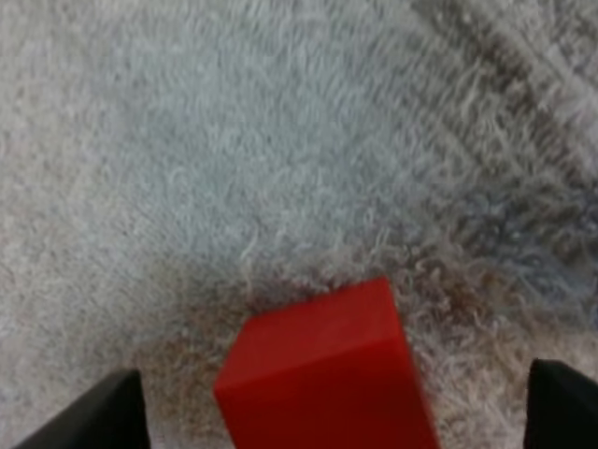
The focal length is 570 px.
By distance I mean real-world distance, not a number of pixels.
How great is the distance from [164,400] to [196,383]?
0.41 inches

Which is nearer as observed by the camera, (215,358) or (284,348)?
(284,348)

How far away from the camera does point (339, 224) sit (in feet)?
0.45

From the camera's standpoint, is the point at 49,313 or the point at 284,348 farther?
the point at 49,313

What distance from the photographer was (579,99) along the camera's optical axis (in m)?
0.13

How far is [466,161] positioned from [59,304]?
107mm

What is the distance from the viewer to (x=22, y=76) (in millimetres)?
133

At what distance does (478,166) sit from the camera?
0.437ft

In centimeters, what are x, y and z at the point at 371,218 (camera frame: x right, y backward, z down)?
(1.6, -13.8, -0.4)

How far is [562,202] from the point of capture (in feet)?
0.44

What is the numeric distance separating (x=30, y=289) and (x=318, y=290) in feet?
0.24

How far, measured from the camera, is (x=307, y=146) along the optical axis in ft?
0.44

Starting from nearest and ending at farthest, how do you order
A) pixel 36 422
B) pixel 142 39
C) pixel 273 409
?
1. pixel 273 409
2. pixel 142 39
3. pixel 36 422

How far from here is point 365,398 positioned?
103 mm

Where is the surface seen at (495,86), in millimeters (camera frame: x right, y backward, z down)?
(43, -129, -33)

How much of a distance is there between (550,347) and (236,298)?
80 millimetres

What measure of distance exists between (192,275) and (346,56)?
65 mm

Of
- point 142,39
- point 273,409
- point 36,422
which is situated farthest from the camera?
point 36,422

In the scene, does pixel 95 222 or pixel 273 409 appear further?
pixel 95 222

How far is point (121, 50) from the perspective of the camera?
13.0 cm

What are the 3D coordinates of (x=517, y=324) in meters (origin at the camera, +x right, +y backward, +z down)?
(0.053, -0.143, 0.023)

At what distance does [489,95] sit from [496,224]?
30mm

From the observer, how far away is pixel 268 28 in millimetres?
128
